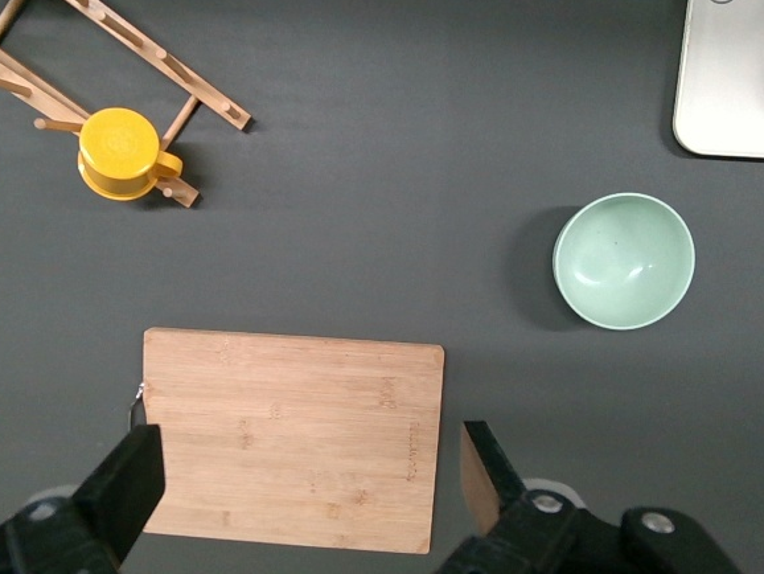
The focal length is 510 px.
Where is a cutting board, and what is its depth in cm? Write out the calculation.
Position in the image: (299, 441)
Edge pixels: (281, 543), (295, 337)
Apparent size = √((295 − 281)² + (543 − 337)²) = 206 px
Actual size ≈ 23.8 cm
Depth = focal length × actual size ÷ apparent size = 510 × 23.8 ÷ 206 = 58.9 cm
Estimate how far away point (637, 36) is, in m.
0.53
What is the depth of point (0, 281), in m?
0.58
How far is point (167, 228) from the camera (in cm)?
56.5
